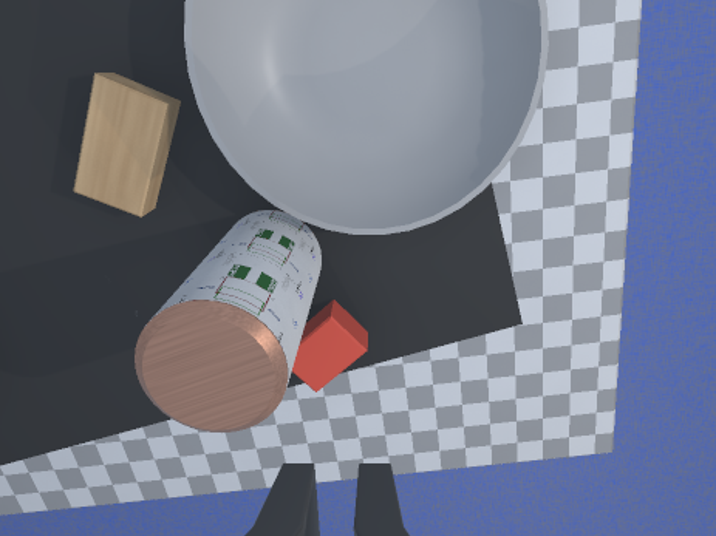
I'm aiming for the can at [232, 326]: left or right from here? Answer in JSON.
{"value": "left"}
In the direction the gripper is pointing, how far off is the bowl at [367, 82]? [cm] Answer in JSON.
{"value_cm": 21.8}
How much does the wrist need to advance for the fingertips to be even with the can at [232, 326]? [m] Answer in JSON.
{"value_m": 0.089}
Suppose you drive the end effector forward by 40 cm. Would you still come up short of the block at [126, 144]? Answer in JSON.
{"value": false}
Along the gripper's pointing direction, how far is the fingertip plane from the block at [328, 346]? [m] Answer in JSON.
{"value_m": 0.198}
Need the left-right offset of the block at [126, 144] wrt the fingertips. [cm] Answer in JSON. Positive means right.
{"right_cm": -11.6}
